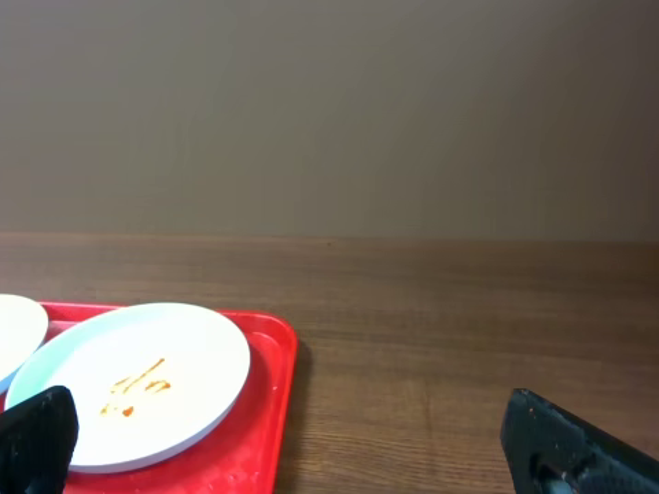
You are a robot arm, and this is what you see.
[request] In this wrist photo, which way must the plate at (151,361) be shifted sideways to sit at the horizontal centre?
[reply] Right.
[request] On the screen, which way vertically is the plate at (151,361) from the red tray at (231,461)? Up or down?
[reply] Up.
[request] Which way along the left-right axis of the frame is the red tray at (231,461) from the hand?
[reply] Left.
